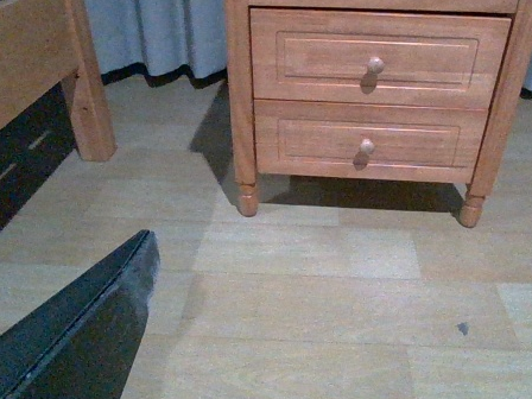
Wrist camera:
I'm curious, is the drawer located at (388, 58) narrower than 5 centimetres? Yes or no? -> no
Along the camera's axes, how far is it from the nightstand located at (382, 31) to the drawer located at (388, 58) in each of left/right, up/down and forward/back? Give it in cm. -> right: 1.2 centimetres; down: 3.4 centimetres; forward: 2.0 centimetres
